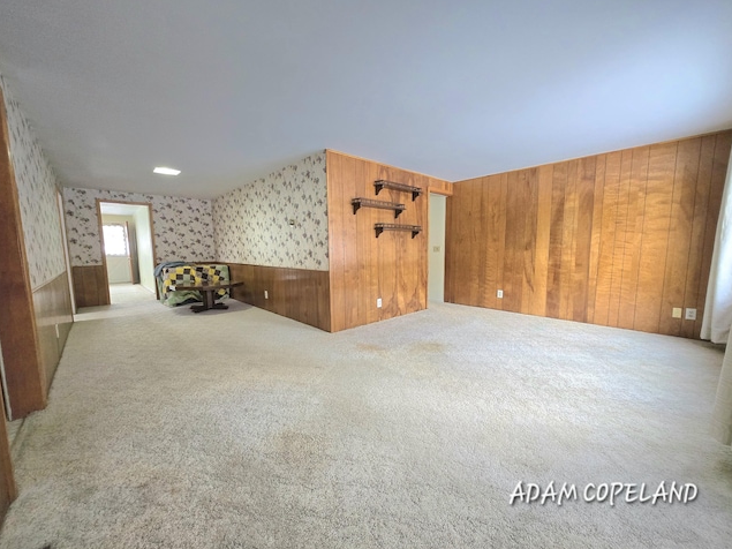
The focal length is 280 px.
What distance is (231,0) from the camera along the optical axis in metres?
1.24

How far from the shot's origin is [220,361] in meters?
2.44

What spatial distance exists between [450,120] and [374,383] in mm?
2294

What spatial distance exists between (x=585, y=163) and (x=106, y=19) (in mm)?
4574

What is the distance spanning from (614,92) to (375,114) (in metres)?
1.77

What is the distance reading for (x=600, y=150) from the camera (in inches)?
130

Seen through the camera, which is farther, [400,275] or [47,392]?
[400,275]

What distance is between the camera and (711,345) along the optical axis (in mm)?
2743

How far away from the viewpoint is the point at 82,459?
1.31 m

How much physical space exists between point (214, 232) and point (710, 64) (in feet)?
23.6

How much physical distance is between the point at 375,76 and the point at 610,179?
3.28 metres

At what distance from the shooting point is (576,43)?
1.54m

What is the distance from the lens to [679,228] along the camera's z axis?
2988 mm

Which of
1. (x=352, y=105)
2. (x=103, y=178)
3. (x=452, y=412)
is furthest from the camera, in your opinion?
(x=103, y=178)

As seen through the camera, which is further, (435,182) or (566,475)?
(435,182)

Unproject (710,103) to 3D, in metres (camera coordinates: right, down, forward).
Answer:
(2.72, -1.35, 2.20)

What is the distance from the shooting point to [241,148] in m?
3.05

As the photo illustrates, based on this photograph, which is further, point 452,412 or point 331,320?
point 331,320

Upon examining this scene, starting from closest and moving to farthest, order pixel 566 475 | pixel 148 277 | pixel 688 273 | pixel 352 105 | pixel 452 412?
pixel 566 475 → pixel 452 412 → pixel 352 105 → pixel 688 273 → pixel 148 277

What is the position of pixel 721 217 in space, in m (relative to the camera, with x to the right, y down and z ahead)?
(3.36, -0.54, 2.63)

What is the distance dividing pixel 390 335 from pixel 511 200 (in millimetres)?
2791

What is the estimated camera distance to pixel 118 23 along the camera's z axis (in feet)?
4.43

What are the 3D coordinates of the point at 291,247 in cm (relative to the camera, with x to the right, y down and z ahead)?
(-105, -37, 384)
